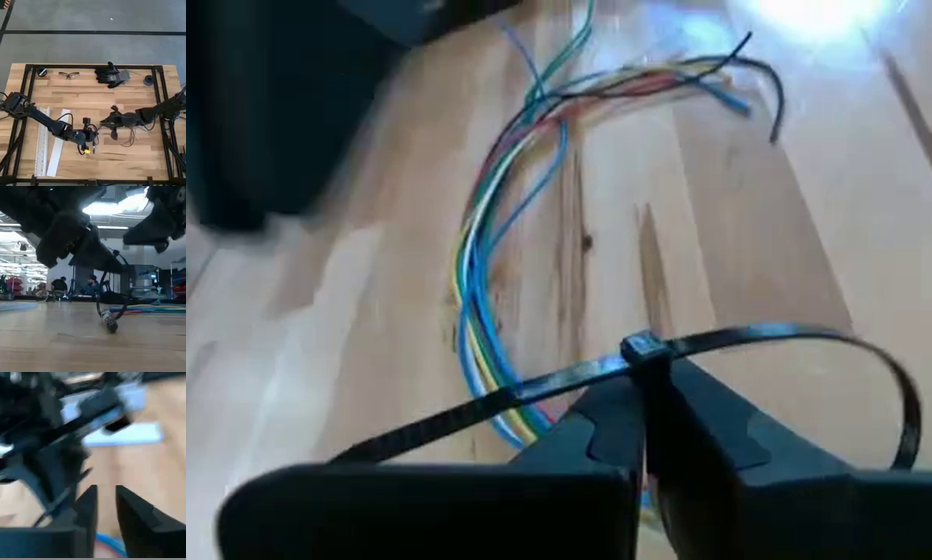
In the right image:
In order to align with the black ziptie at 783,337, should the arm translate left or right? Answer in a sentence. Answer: To line up with the black ziptie at 783,337, the gripper must shift right.
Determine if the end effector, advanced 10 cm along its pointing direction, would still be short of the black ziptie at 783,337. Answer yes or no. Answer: no
